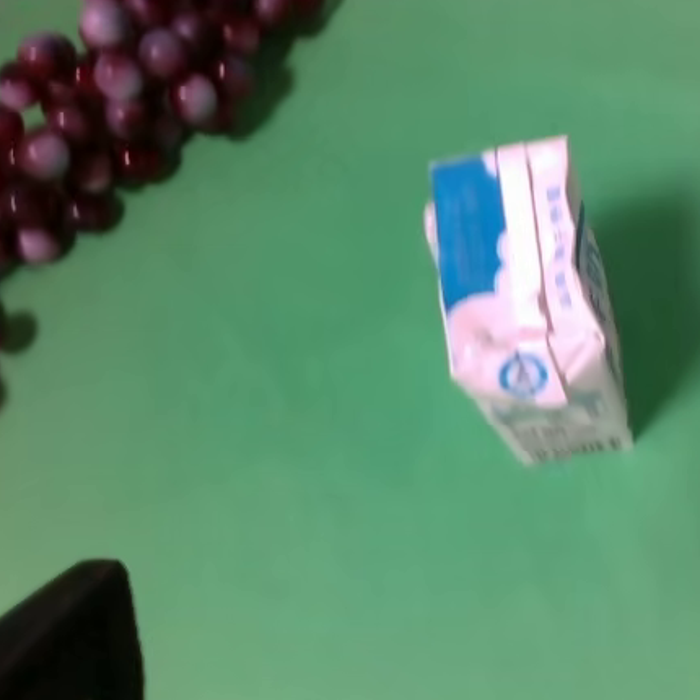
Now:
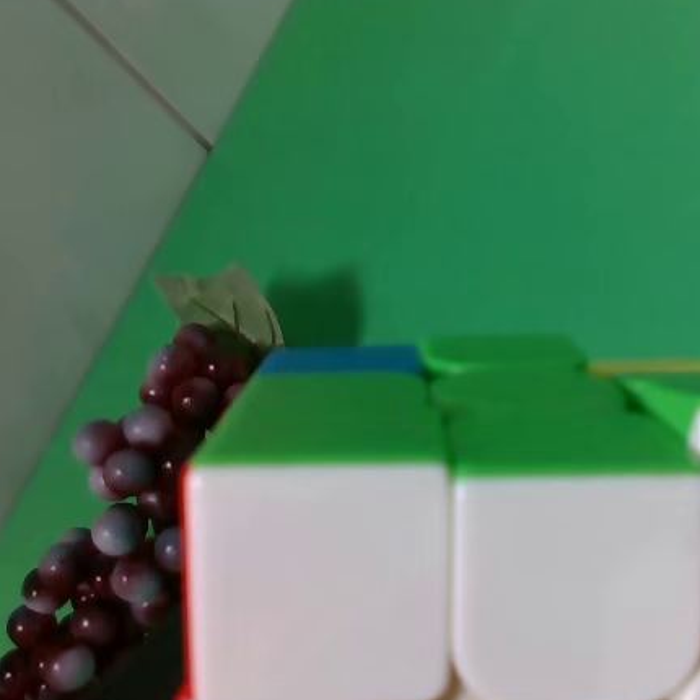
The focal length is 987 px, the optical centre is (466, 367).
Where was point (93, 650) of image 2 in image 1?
[69, 144]
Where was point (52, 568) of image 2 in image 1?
[31, 59]
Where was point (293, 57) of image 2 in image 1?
out of view
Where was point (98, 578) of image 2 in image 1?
[76, 77]
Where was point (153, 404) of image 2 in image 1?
out of view
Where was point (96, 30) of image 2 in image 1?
out of view
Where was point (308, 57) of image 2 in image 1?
out of view
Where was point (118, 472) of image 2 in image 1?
out of view
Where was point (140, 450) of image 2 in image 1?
out of view
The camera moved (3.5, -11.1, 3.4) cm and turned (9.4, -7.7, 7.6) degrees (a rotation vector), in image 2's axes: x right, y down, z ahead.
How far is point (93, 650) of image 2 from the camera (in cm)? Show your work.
Same point in image 1: (69, 144)
Lens distortion: small
Corrected for the turn = (69, 144) rotated by (-9.4, 7.7, -7.6) degrees = (208, 358)
Shift in y = 358 − 650 = -292 px
Pixels from centre = 358 − 367 = -9 px
Depth = (focal length × move down − pixels from centre × move ahead) / shift = (987 × (-11.1) − (-9) × 3.4) / (-292) = (-10955.7 − (-30.6)) / (-292) = -10925.1 / (-292) = 37.4 cm
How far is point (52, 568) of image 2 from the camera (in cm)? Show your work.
Same point in image 1: (31, 59)
Lens distortion: small
Corrected for the turn = (31, 59) rotated by (-9.4, 7.7, -7.6) degrees = (169, 286)
Shift in y = 286 − 568 = -282 px
Pixels from centre = 286 − 367 = -81 px
Depth = (focal length × move down − pixels from centre × move ahead) / shift = (987 × (-11.1) − (-81) × 3.4) / (-282) = (-10955.7 − (-275.4)) / (-282) = -10680.3 / (-282) = 37.9 cm
